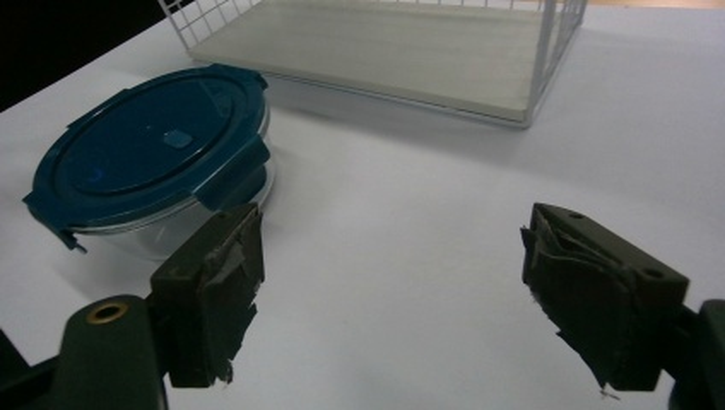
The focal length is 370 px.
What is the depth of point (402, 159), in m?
0.272
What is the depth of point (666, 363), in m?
0.067
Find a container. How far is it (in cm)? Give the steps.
Location: (158, 161)
Endpoints: (50, 228), (264, 104)
Apparent size = √((264 − 50)² + (228 − 104)²) = 247 px
True size ≈ 13.3 cm
Depth = focal length × true size / apparent size = 370 × 13.3 / 247 = 19.9 cm
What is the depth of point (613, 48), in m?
0.309
